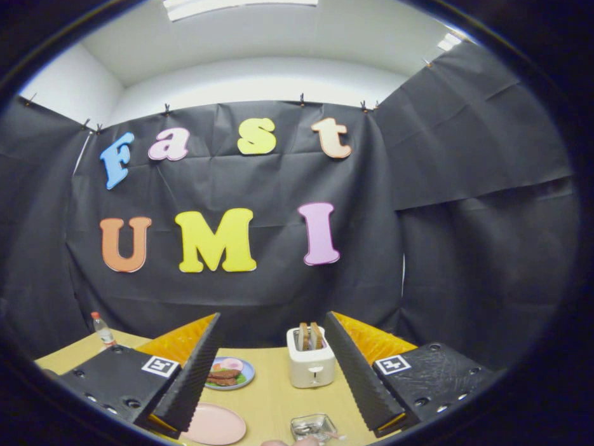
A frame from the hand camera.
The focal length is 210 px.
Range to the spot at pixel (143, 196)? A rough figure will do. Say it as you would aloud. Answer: seventy-four centimetres
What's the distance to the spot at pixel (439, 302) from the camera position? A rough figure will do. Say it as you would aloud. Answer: sixty-one centimetres
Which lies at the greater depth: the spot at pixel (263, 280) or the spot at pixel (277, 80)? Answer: the spot at pixel (277, 80)
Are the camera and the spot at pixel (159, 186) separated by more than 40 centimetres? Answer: yes
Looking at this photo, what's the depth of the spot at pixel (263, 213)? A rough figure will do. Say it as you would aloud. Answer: eighty-seven centimetres
